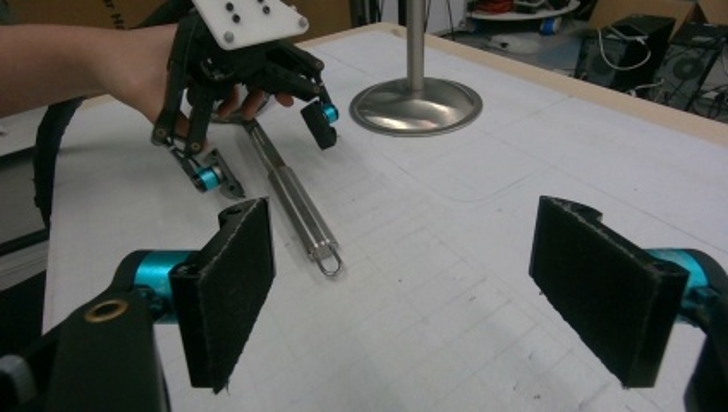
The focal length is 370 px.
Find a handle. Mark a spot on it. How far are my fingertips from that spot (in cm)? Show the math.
Where the fingertips would meet: pixel (393, 227), depth ≈ 11.2 cm
Handle: pixel (296, 206), depth ≈ 27.8 cm
Forward = object depth − fingertip depth = 27.8 − 11.2 = 16.6 cm
Right of the fingertips ≈ -5.9 cm
Down from the fingertips ≈ -0.6 cm
Straight-line distance = √(forward² + right² + down²) = √(16.6² + (-5.9)² + (-0.6)²) = 17.6 cm
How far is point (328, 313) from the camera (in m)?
0.219
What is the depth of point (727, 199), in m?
0.263
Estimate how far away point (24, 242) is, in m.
1.238
